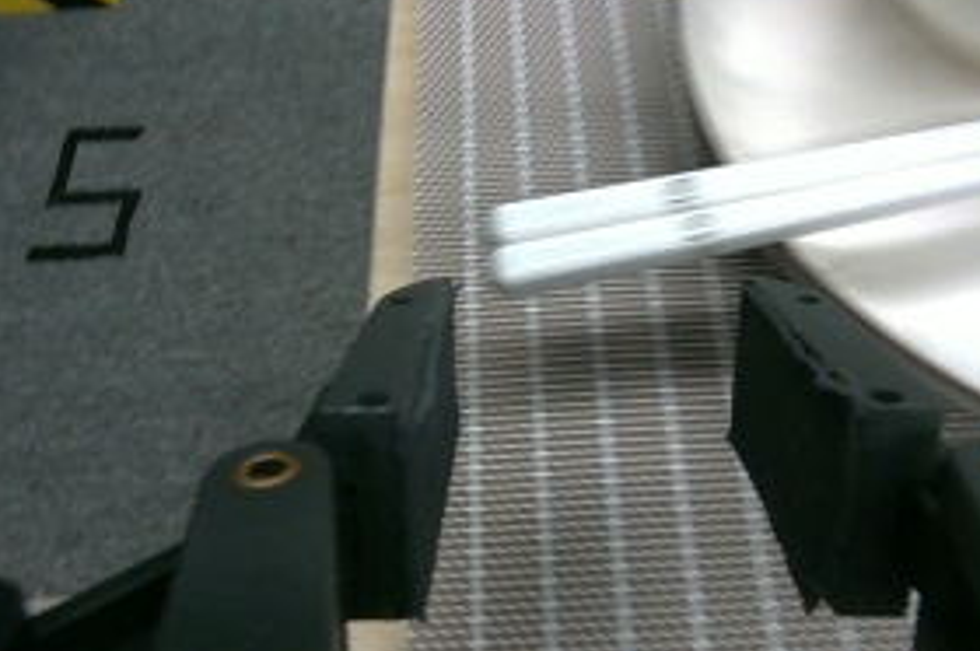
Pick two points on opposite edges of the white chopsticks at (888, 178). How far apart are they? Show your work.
Physical size ~ 1.3 cm
Edges: (881, 139), (894, 212)
Size in pixels = sqrt((894 - 881)**2 + (212 - 139)**2) = 74 px
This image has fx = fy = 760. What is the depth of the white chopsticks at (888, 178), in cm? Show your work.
Distance = focal length * physical size / size in pixels = 760 * 1.3 / 74 = 13.4 cm
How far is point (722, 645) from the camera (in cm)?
12.9
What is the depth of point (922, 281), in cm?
15.2
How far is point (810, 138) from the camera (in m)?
0.169
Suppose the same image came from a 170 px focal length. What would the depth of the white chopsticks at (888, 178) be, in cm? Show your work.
Distance = focal length * physical size / size in pixels = 170 * 1.3 / 74 = 3.0 cm
